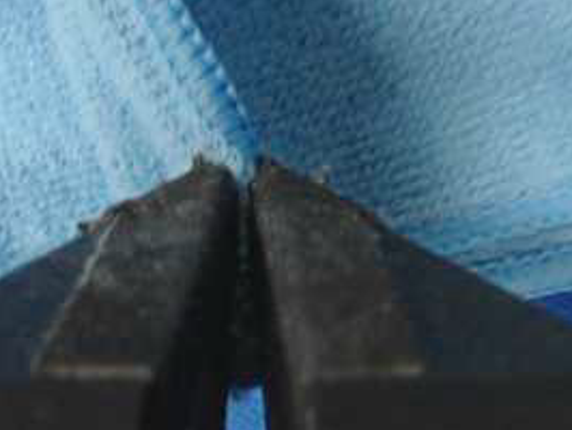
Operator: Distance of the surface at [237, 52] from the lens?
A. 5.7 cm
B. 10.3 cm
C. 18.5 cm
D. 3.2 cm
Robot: C. 18.5 cm
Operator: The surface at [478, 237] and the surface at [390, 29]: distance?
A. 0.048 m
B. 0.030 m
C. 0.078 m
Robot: B. 0.030 m
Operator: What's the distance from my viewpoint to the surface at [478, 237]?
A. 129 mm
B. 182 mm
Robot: B. 182 mm
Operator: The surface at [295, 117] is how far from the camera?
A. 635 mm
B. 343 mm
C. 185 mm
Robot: C. 185 mm
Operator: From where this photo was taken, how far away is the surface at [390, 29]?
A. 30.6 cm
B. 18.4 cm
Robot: B. 18.4 cm
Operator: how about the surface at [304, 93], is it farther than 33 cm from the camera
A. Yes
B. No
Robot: B. No
